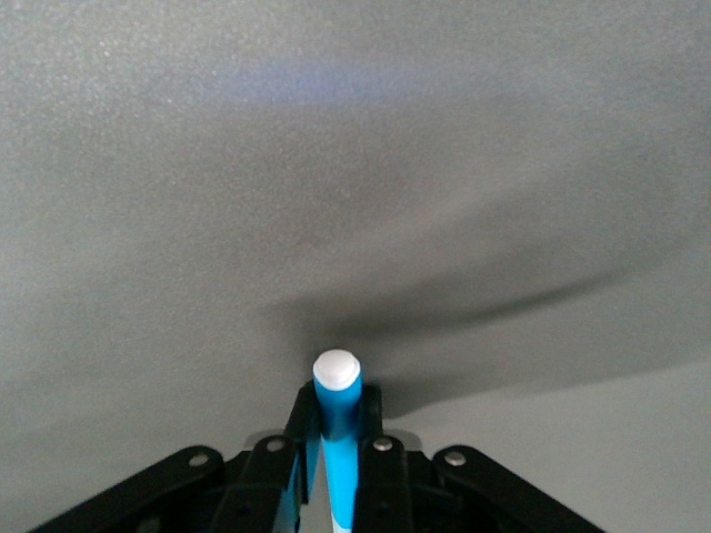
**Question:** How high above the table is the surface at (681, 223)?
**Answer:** approximately 0 millimeters

